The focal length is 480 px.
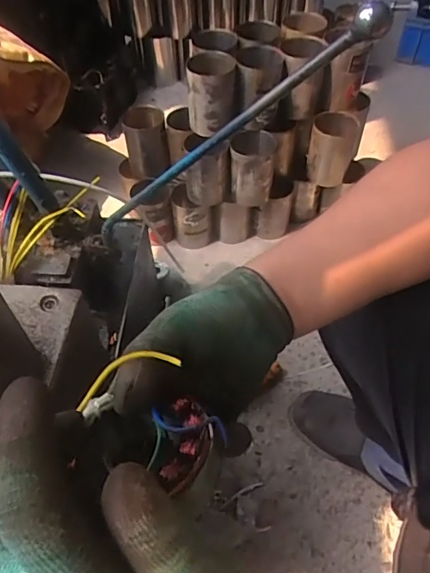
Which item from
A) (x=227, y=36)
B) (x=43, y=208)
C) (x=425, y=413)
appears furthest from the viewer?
(x=227, y=36)

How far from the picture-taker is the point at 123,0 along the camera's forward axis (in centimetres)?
141.7

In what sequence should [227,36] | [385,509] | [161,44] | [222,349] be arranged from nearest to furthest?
[222,349] < [385,509] < [227,36] < [161,44]

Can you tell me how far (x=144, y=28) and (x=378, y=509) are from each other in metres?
1.445

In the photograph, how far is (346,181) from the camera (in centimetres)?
107.0

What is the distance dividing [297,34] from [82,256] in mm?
626

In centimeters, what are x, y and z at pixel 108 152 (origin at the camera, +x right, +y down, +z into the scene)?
(-30.1, -37.8, 133.4)

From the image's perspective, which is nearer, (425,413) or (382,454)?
(425,413)

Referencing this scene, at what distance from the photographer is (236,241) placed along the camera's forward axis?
1140mm

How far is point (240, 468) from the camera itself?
0.814 meters

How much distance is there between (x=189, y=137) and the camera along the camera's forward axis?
95.1 centimetres

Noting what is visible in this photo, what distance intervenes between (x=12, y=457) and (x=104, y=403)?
0.360 ft

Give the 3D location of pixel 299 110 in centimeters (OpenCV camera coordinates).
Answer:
(17.1, -35.8, 97.0)

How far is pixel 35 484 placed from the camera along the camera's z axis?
167 millimetres

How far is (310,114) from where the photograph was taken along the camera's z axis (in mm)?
996

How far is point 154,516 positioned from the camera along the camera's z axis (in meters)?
0.184

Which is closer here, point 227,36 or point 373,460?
point 373,460

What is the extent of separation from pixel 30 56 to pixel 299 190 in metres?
0.627

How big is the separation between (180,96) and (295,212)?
59.9cm

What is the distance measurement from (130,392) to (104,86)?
130.0 cm

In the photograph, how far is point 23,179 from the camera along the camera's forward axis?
57.0 centimetres

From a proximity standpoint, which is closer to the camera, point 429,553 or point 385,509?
point 429,553

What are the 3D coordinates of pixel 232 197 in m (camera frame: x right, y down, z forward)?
(0.038, -0.191, 1.021)
